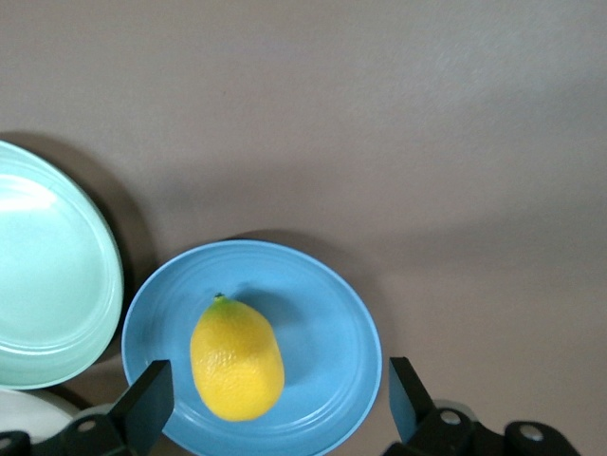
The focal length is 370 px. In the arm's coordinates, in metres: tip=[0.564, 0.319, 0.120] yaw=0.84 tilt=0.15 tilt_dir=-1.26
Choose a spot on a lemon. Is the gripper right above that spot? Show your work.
Lemon: pixel (234, 353)
Where the gripper would land: (300, 275)
Error right in the image ≈ -0.040 m
Error up in the image ≈ -0.039 m
Image right, in the arm's axes = (cos(yaw), sin(yaw)) = (cos(0.84), sin(0.84)) = (0.667, 0.745)
Image up, in the arm's axes = (-sin(yaw), cos(yaw)) = (-0.745, 0.667)
Move = error right × image right + error up × image up = -0.040 × (0.667, 0.745) + (-0.039) × (-0.745, 0.667) = (0.002, -0.056) m
New position = tip + move = (0.564, 0.319) + (0.002, -0.056) = (0.566, 0.263) m
Distance to move = √(0.002² + (-0.056)²) = 0.056 m
Lined up (within 0.02 m)? 0.056 ≥ 0.02, so no
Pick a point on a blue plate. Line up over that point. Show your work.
Blue plate: pixel (325, 332)
Where the gripper would land: (300, 275)
Error right in the image ≈ 0.019 m
Error up in the image ≈ -0.048 m
Image right, in the arm's axes = (cos(yaw), sin(yaw)) = (cos(0.84), sin(0.84)) = (0.667, 0.745)
Image up, in the arm's axes = (-sin(yaw), cos(yaw)) = (-0.745, 0.667)
Move = error right × image right + error up × image up = 0.019 × (0.667, 0.745) + (-0.048) × (-0.745, 0.667) = (0.048, -0.018) m
New position = tip + move = (0.564, 0.319) + (0.048, -0.018) = (0.612, 0.301) m
Distance to move = √(0.048² + (-0.018)²) = 0.051 m
Already lined up (within 0.02 m)? 0.051 ≥ 0.02, so no
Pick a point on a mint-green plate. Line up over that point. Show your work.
Mint-green plate: pixel (62, 285)
Where the gripper would land: (300, 275)
Error right in the image ≈ -0.188 m
Error up in the image ≈ -0.013 m
Image right, in the arm's axes = (cos(yaw), sin(yaw)) = (cos(0.84), sin(0.84)) = (0.667, 0.745)
Image up, in the arm's axes = (-sin(yaw), cos(yaw)) = (-0.745, 0.667)
Move = error right × image right + error up × image up = -0.188 × (0.667, 0.745) + (-0.013) × (-0.745, 0.667) = (-0.116, -0.149) m
New position = tip + move = (0.564, 0.319) + (-0.116, -0.149) = (0.448, 0.170) m
Distance to move = √((-0.116)² + (-0.149)²) = 0.189 m
Already lined up (within 0.02 m)? 0.189 ≥ 0.02, so no
